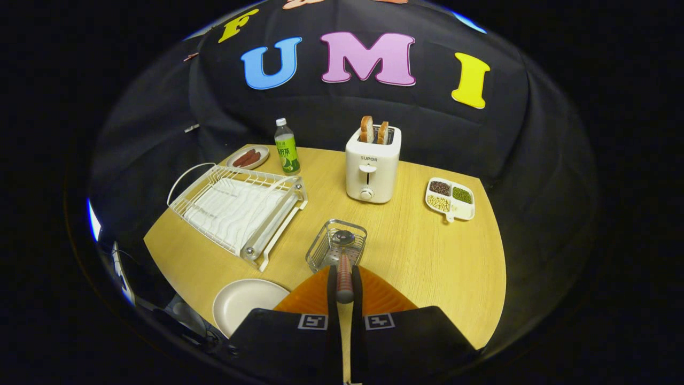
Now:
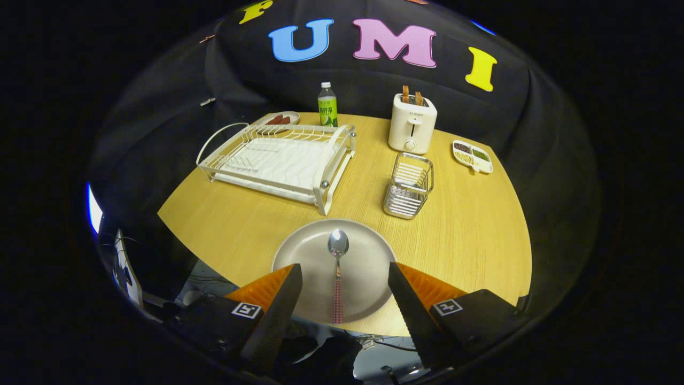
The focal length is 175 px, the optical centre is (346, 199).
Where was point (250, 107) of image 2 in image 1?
[232, 135]
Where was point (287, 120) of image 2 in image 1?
[257, 156]
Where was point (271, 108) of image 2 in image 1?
[251, 137]
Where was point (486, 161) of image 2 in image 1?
[467, 203]
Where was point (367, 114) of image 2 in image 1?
[338, 148]
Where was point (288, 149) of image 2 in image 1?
[246, 195]
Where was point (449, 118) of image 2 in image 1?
[430, 148]
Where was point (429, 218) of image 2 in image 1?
hidden
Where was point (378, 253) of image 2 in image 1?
hidden
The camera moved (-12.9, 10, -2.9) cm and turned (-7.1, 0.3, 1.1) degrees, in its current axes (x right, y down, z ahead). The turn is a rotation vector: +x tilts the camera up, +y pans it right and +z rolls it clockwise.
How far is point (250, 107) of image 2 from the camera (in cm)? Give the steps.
Match in image 1: (232, 135)
Lens distortion: too large to triangulate
Depth by eye ≈ 75.4 cm
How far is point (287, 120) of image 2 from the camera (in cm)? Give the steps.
Match in image 1: (257, 156)
Lens distortion: too large to triangulate
Depth by eye ≈ 61.3 cm
